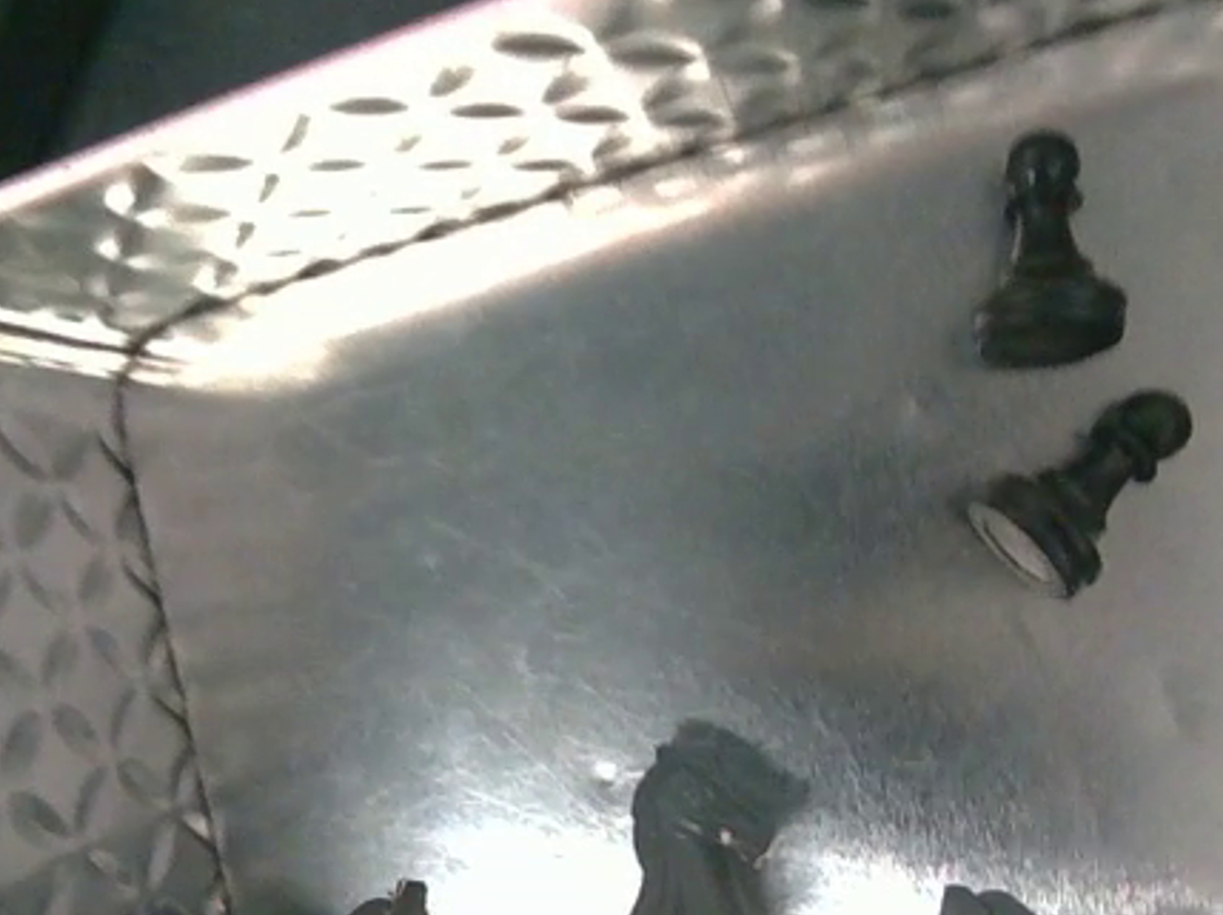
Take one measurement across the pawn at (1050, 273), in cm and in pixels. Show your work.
Real size ~ 2.5 cm
Opposite edges: (1050, 132), (1050, 366)
Size in pixels = 366 - 132 = 234 px
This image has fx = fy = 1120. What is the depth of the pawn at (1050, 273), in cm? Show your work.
Distance from the camera = focal length * real size / size in pixels = 1120 * 2.5 / 234 = 12.0 cm
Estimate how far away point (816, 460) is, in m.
0.133
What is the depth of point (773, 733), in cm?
13.5
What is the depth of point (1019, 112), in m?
0.126
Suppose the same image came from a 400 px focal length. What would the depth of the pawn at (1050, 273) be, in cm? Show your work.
Distance from the camera = focal length * real size / size in pixels = 400 * 2.5 / 234 = 4.3 cm
